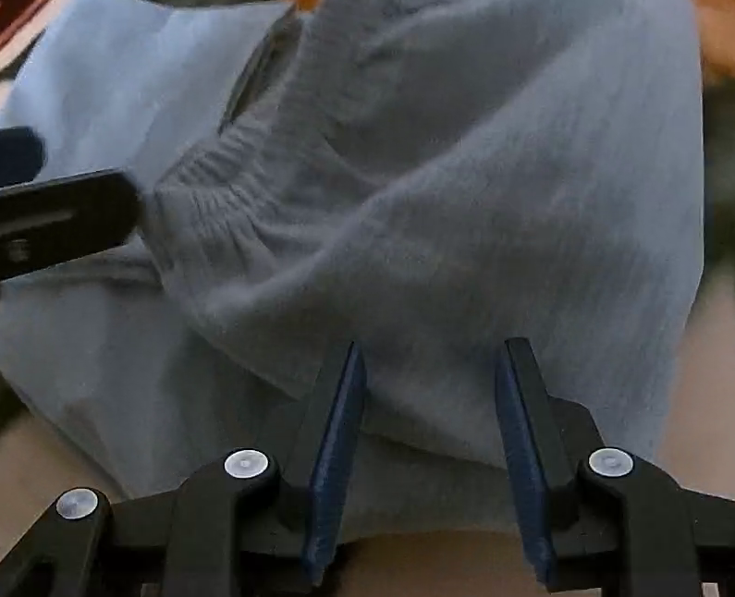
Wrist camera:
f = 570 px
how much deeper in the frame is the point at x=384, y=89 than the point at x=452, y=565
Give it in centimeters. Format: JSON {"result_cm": 2.5}
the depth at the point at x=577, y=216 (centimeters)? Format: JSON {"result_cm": 12.3}
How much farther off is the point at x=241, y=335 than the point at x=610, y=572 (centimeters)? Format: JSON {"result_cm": 7.7}
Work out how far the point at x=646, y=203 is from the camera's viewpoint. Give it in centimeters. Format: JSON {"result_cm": 12.6}
